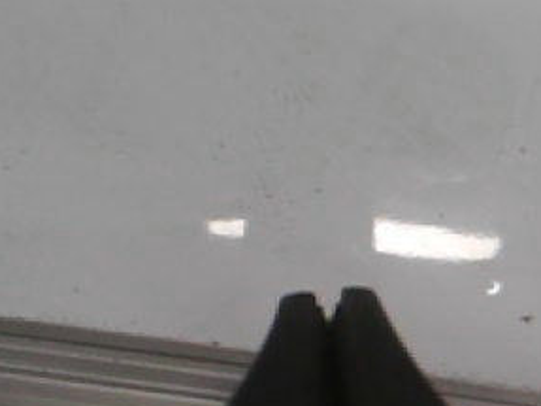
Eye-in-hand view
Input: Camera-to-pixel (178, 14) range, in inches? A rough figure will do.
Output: 6 inches
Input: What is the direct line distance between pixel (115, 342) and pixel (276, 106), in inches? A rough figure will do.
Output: 2 inches
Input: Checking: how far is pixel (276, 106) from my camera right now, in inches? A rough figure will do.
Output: 6 inches
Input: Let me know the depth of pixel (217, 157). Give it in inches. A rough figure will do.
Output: 6 inches
